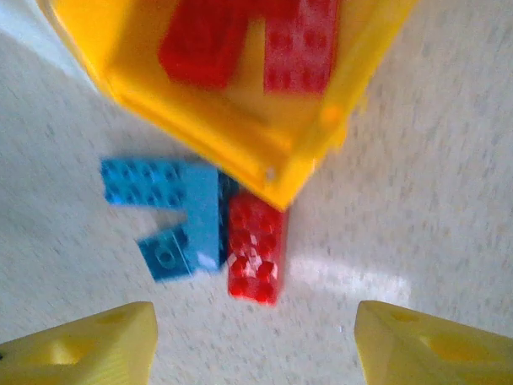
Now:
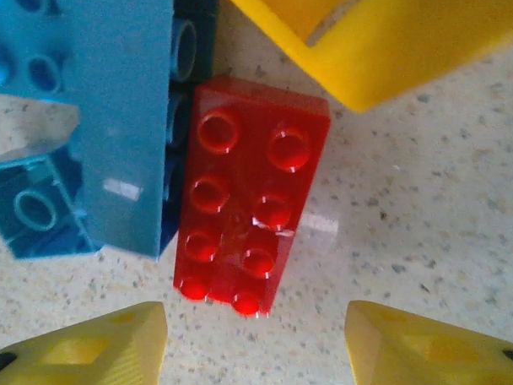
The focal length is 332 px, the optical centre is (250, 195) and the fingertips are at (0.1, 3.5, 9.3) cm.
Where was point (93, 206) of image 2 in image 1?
[192, 253]
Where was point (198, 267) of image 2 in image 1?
[237, 280]
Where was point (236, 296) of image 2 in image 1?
[256, 294]
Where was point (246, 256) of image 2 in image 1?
[257, 272]
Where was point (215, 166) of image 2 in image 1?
[239, 232]
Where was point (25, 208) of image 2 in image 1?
[161, 258]
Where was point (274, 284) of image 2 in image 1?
[275, 287]
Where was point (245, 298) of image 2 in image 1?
[260, 294]
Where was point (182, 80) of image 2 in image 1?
[223, 198]
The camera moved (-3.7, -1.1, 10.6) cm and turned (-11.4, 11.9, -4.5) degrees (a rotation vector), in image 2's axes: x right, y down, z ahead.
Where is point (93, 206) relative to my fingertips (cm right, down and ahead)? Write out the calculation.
In image 1: (192, 253)
Lens distortion: small
With the camera's turn undone = (192, 253) rotated by (11.4, -11.9, 4.5) degrees = (116, 180)
Disparity in y = 180 - 206 = -26 px
Pixels from centre = 180 - 195 = -15 px
Depth = (focal length · move down - pixels from centre · move ahead) / disparity = (332 · (-1.1) - (-15) · 10.6) / (-26) = (-365.2 - (-159)) / (-26) = -206.2 / (-26) = 7.9 cm
Right of the camera = (x - centre x) · depth / focal length = (93 - 250) · 7.9 / 332 = -3.7 cm
Down from the camera = (y - centre y) · depth / focal length = (206 - 195) · 7.9 / 332 = 0.3 cm
Offset = (right, down, depth) - fingertips = (-3.7, 0.3, 7.9) - (0.1, 3.5, 9.3) = (-3.8, -3.2, -1.4) cm
If I closed now, would that point be between the fingertips? no
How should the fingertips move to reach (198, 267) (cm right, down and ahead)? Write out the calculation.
In image 1: (237, 280)
Lens distortion: small
With the camera's turn undone = (237, 280) rotated by (11.4, -11.9, 4.5) degrees = (164, 210)
Disparity in y = 210 - 267 = -57 px
Pixels from centre = 210 - 195 = 15 px
Depth = (focal length · move down - pixels from centre · move ahead) / disparity = (332 · (-1.1) - 15 · 10.6) / (-57) = (-365.2 - 159) / (-57) = -524.2 / (-57) = 9.2 cm
Right of the camera = (x - centre x) · depth / focal length = (198 - 250) · 9.2 / 332 = -1.4 cm
Down from the camera = (y - centre y) · depth / focal length = (267 - 195) · 9.2 / 332 = 2.0 cm
Offset = (right, down, depth) - fingertips = (-1.4, 2.0, 9.2) - (0.1, 3.5, 9.3) = (-1.5, -1.5, -0.1) cm
If I closed now, would that point be between the fingertips? maybe
